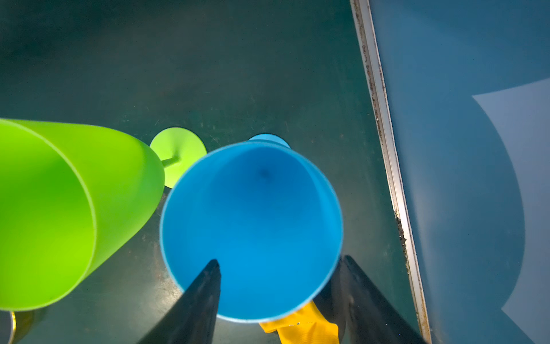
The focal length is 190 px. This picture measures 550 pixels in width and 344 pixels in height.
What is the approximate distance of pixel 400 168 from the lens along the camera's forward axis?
29.1cm

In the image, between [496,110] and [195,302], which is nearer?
[195,302]

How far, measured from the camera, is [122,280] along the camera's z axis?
0.272 metres

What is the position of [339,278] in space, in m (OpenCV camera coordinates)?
(0.084, 0.151, 0.258)

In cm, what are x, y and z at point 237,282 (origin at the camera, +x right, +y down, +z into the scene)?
(-2.2, 6.7, 11.1)

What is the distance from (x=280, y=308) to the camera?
3.76 inches

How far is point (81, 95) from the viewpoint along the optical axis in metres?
0.234

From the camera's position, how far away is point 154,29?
0.225 m

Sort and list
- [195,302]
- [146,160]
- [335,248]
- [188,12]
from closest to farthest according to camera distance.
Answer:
[195,302] → [335,248] → [146,160] → [188,12]

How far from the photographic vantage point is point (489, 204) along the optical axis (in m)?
0.192

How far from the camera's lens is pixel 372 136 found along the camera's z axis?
24.9 centimetres

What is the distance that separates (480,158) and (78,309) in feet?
1.738

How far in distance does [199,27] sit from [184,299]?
0.829 feet

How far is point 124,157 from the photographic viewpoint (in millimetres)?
114

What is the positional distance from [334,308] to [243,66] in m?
0.314

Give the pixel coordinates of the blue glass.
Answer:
(253, 208)

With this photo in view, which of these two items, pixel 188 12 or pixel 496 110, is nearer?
pixel 496 110

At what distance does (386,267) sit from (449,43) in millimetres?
265
